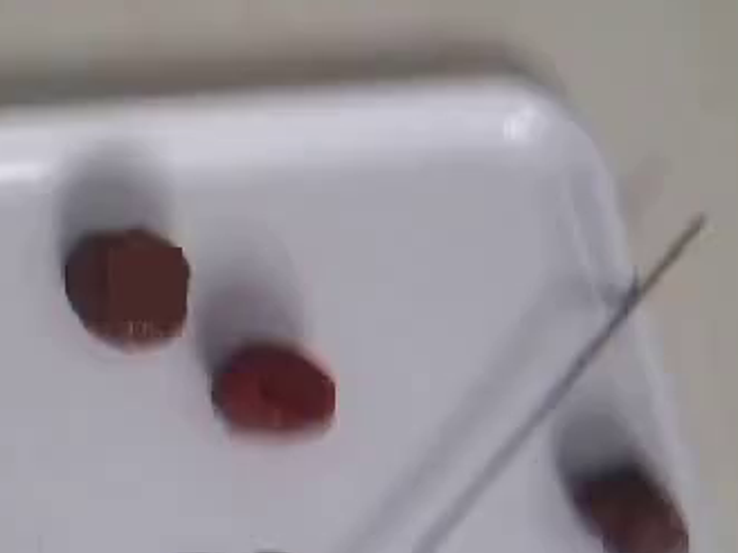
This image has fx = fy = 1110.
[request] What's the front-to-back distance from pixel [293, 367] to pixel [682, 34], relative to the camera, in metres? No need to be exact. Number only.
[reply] 0.09
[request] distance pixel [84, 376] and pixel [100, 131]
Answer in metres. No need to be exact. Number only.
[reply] 0.06
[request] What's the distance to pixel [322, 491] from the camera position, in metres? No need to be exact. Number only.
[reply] 0.26
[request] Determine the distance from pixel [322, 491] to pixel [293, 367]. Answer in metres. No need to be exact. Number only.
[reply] 0.03
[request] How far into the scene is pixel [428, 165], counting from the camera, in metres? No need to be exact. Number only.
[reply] 0.29
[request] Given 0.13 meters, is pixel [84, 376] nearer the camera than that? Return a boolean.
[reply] False
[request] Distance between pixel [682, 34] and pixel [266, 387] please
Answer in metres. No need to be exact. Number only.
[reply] 0.17
